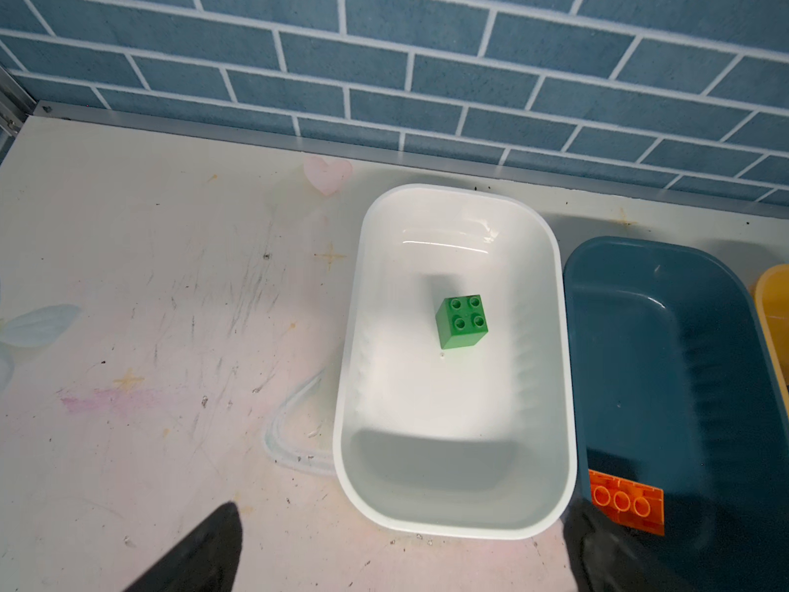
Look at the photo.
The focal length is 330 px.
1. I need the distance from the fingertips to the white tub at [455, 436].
19.9 cm
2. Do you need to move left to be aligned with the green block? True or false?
false
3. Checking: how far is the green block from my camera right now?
27.1 cm
